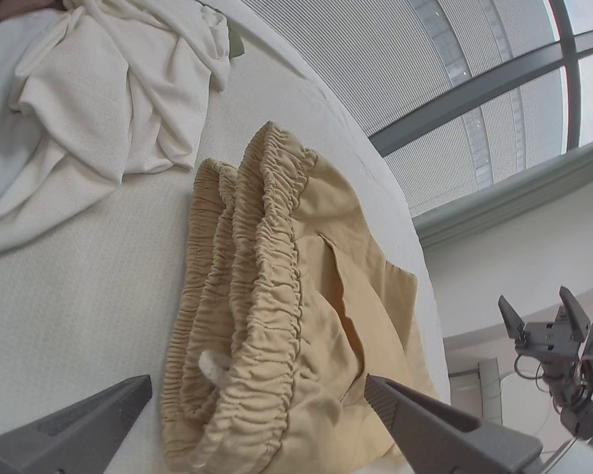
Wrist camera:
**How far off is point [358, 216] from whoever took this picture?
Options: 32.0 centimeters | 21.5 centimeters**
21.5 centimeters

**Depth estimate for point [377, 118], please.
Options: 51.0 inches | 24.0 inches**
51.0 inches

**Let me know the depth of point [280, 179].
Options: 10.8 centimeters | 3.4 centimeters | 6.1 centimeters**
10.8 centimeters

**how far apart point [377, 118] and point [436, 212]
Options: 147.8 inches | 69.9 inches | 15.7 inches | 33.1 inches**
33.1 inches

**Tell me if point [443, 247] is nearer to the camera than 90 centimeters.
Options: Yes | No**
No

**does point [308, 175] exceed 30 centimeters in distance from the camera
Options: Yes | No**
No

